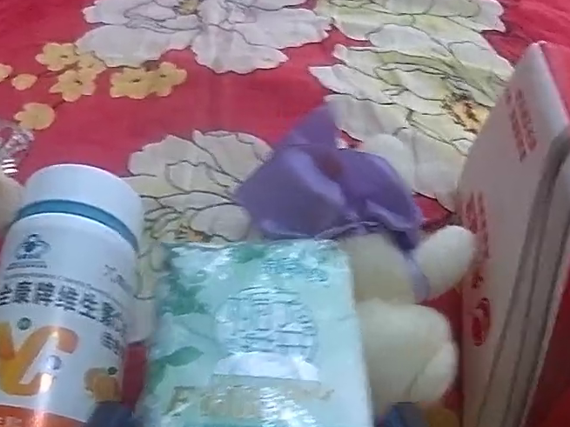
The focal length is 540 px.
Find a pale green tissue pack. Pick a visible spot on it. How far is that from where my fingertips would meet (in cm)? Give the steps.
Where the fingertips would meet: at (266, 420), depth ≈ 12.9 cm
Pale green tissue pack: at (255, 413), depth ≈ 11.2 cm
Forward = object depth - fingertip depth = 11.2 - 12.9 = -1.7 cm
Right of the fingertips ≈ -0.2 cm
Down from the fingertips ≈ -0.6 cm
Total distance = √(forward² + right² + down²) = √((-1.7)² + (-0.2)² + (-0.6)²) = 1.8 cm
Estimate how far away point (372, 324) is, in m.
0.15
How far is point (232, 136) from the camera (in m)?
0.24
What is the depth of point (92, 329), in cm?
15.2
